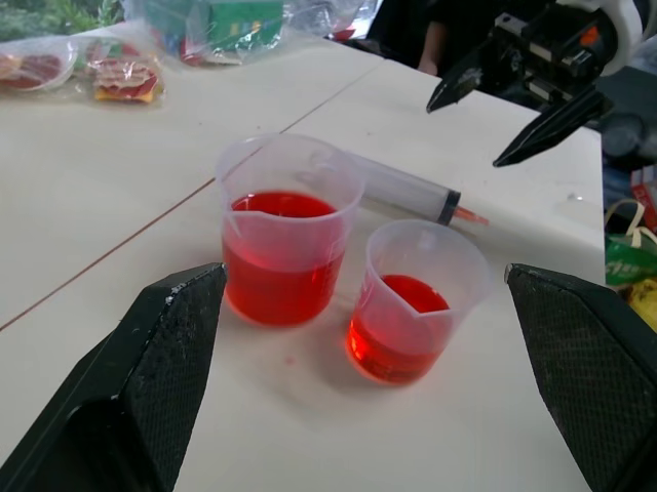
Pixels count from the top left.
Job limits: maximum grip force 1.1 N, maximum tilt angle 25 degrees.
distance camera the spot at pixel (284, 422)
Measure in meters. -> 0.241 meters.
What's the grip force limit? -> 1.1 N
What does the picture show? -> Two clear plastic cups of red liquid and a syringe sit on a pale table, with black gripper fingers in the foreground, another gripper at the upper right and packaged items in the background.
